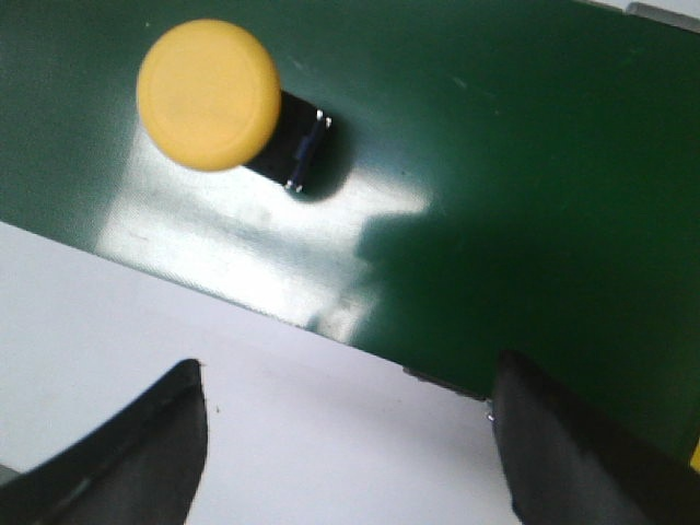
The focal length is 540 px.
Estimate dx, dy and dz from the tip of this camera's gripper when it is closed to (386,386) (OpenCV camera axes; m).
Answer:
(0.018, 0.039, 0.163)

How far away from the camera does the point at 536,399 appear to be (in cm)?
9.3

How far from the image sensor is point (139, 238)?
0.720 ft

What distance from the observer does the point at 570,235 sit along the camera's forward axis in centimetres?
20.0

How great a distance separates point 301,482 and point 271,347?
0.072 meters

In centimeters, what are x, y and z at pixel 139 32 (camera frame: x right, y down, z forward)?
(-8.2, -8.6, 21.6)

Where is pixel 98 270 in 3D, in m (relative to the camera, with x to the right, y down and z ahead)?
(-0.135, 0.011, 0.295)

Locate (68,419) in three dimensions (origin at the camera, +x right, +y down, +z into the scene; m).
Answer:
(-0.153, 0.093, 0.299)

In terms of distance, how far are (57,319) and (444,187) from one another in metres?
0.226

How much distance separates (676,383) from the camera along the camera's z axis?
0.198m

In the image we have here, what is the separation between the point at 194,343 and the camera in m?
0.291

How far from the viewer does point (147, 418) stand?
87 millimetres

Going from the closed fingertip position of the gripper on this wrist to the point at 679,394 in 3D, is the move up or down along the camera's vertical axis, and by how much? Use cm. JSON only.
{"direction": "down", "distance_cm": 2.1}

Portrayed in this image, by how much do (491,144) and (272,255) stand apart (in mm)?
94

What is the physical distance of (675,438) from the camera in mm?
198

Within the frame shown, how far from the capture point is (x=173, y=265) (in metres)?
0.218

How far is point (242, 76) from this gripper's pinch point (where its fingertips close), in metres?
0.082

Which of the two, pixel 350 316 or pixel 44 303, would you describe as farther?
pixel 44 303

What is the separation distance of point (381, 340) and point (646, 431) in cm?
10.2

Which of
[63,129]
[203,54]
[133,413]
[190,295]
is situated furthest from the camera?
[190,295]

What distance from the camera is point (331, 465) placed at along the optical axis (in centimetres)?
28.2

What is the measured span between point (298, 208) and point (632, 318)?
0.430ft

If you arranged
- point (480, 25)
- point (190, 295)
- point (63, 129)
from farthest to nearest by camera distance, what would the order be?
point (190, 295), point (63, 129), point (480, 25)

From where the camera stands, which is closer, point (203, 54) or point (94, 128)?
point (203, 54)

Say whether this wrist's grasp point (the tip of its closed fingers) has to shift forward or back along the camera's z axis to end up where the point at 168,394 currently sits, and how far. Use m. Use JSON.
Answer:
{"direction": "back", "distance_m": 0.021}

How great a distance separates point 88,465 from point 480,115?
0.173 meters

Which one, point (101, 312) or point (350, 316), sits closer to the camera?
point (350, 316)
